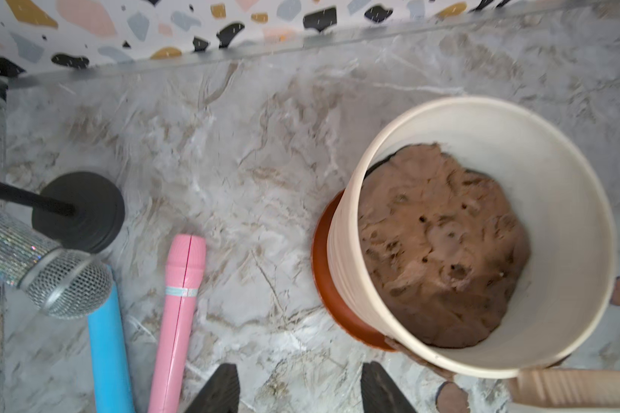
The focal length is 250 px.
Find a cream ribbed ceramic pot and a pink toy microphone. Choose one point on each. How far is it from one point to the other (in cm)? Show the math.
Cream ribbed ceramic pot: at (499, 139), depth ≈ 22.8 cm
Pink toy microphone: at (185, 259), depth ≈ 30.3 cm
Gap in the image plane ≈ 33.6 cm
Depth gap = 30.3 - 22.8 = 7.5 cm
Total distance = sqrt(gap in the image plane^2 + depth gap^2) = sqrt(33.6^2 + 7.5^2) = 34.4 cm
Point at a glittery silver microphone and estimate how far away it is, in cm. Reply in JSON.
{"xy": [62, 277], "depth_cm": 18.7}
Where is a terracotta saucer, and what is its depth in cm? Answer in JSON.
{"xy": [346, 318], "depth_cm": 32.6}
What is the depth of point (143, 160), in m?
0.367
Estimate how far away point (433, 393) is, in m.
0.325
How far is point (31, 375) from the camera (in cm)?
31.5
